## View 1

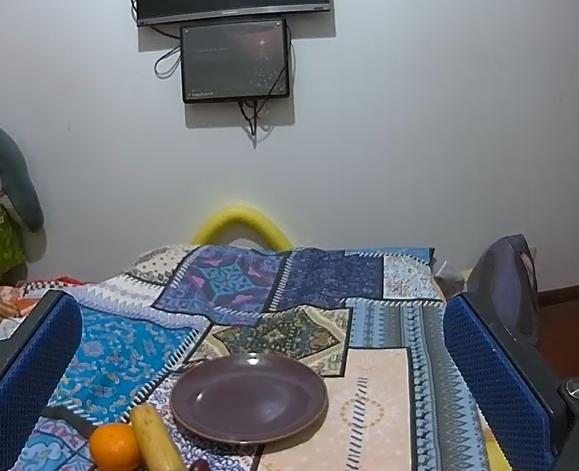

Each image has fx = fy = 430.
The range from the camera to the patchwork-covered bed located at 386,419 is 0.5 metres.
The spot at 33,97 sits 1.5 metres from the camera.
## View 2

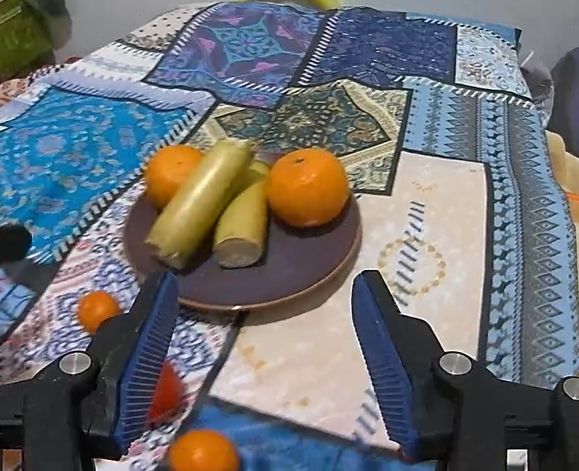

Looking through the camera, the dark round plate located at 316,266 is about 0.3 metres away.
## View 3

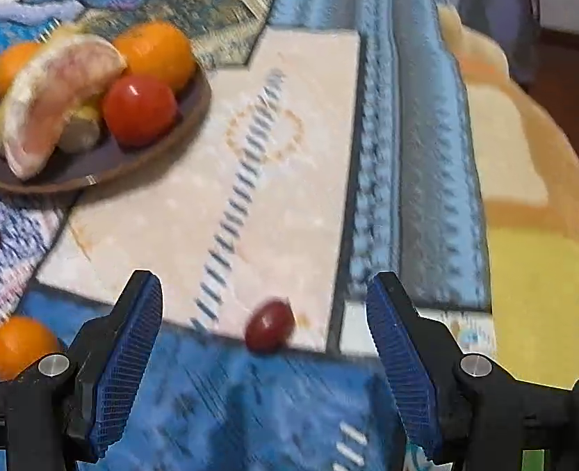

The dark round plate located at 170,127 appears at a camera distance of 0.3 metres.
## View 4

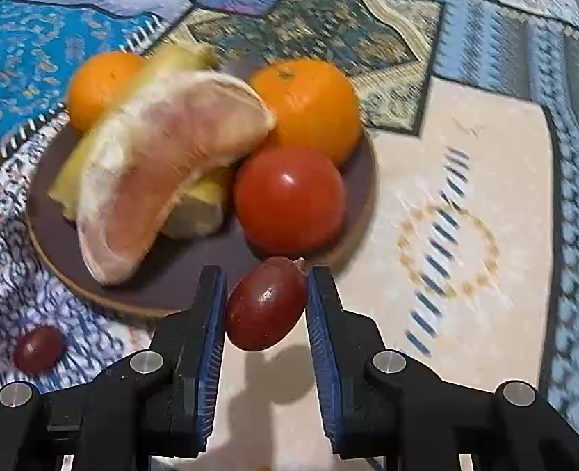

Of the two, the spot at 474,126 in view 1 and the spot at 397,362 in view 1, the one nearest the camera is the spot at 397,362 in view 1.
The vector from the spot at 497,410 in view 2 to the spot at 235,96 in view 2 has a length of 0.5 metres.
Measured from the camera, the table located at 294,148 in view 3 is 0.3 metres away.
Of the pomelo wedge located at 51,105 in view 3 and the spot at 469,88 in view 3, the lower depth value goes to the pomelo wedge located at 51,105 in view 3.
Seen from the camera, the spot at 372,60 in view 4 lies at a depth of 0.3 metres.
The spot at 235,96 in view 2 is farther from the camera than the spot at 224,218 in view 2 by 0.2 metres.
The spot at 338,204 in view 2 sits 0.3 metres from the camera.
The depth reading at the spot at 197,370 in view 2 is 0.3 metres.
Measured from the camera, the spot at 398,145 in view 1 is 1.6 metres away.
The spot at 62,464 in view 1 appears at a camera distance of 0.4 metres.
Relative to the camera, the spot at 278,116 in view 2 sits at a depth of 0.5 metres.
